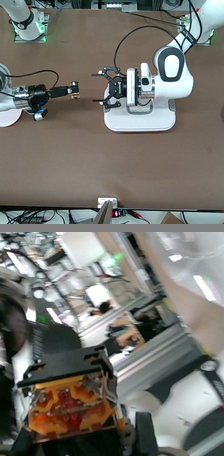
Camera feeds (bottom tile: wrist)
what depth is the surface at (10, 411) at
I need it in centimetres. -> 32.3 centimetres
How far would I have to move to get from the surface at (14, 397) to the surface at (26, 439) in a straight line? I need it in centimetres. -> 19.4 centimetres
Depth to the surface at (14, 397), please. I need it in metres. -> 0.322 metres
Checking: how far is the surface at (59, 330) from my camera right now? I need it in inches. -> 12.8 inches
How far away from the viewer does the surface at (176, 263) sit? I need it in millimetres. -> 475 millimetres
